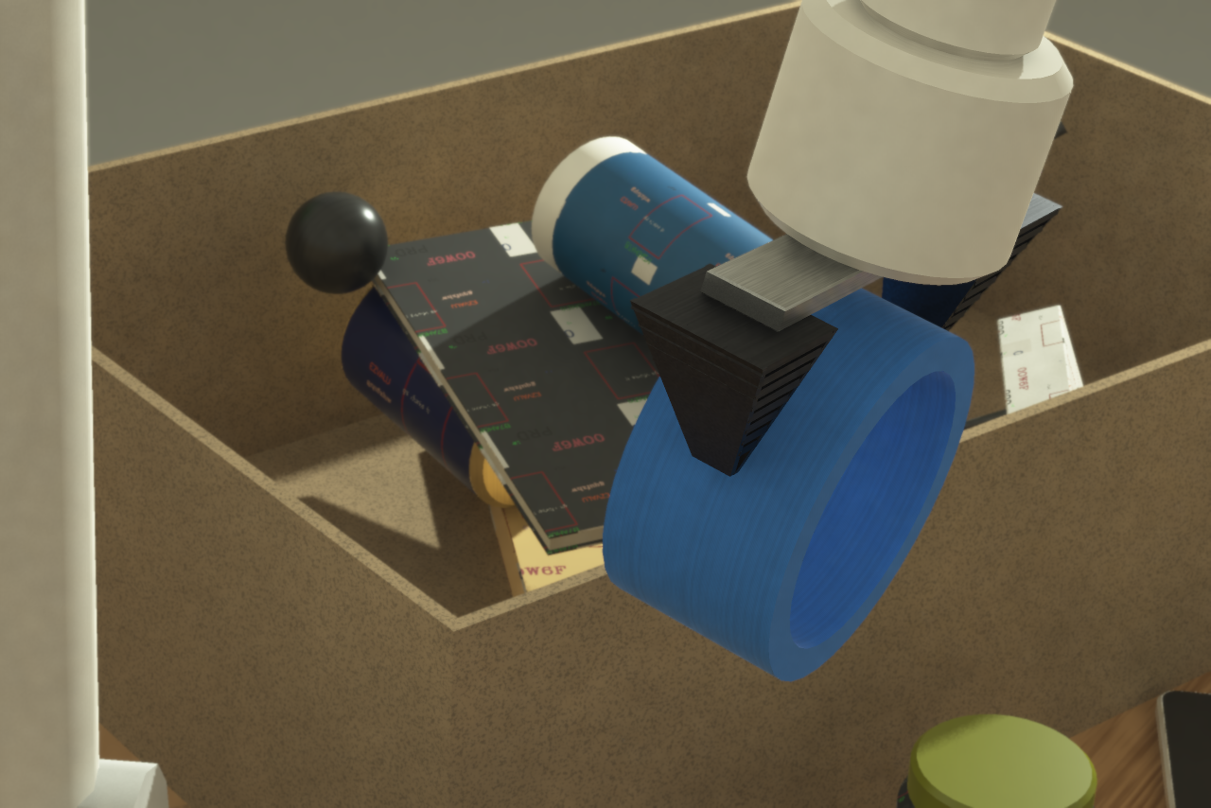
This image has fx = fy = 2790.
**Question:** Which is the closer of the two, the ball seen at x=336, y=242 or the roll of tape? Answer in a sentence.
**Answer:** Looking at the ball seen at x=336, y=242 and the roll of tape, the camera sits closer to the roll of tape.

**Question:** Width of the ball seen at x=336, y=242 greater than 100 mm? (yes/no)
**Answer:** no

